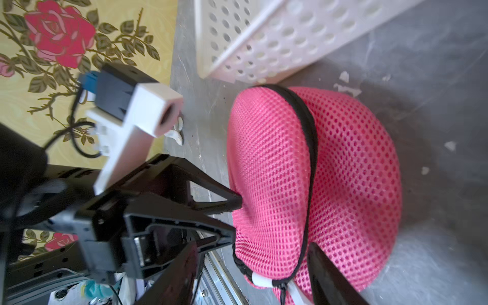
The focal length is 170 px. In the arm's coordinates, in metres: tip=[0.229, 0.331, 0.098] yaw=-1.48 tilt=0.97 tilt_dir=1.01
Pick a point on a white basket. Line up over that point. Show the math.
White basket: at (260, 39)
Going straight down, the gripper lands at: (288, 235)
Gap right in the image ≈ -0.005 m
Gap up in the image ≈ 0.122 m
Image right, in the arm's axes = (cos(yaw), sin(yaw)) = (cos(-1.48), sin(-1.48)) = (0.091, -0.996)
Image up, in the arm's axes = (-sin(yaw), cos(yaw)) = (0.996, 0.091)
Move = gap right * image right + gap up * image up = -0.005 * (0.091, -0.996) + 0.122 * (0.996, 0.091) = (0.121, 0.016) m
Target = tip + move = (0.229, 0.331) + (0.121, 0.016) = (0.350, 0.347) m
Length of the move = sqrt(0.121^2 + 0.016^2) = 0.122 m
Lined up before moving (within 0.02 m)? 0.122 >= 0.02, so no
